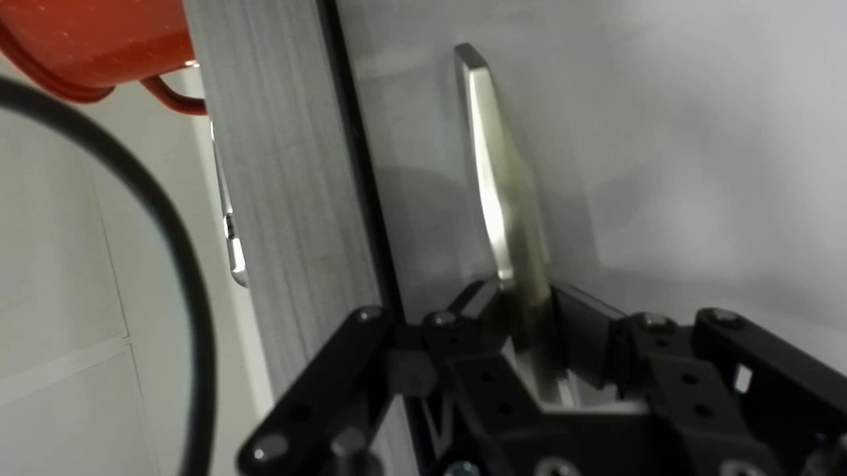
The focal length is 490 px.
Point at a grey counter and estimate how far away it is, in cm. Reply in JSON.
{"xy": [277, 166], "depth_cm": 13.9}
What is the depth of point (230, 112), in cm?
14.0
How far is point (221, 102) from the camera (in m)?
0.140
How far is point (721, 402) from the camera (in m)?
0.086
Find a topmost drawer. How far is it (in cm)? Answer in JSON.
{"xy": [662, 152], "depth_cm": 15.8}
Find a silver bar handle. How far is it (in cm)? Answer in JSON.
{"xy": [495, 171], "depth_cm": 14.3}
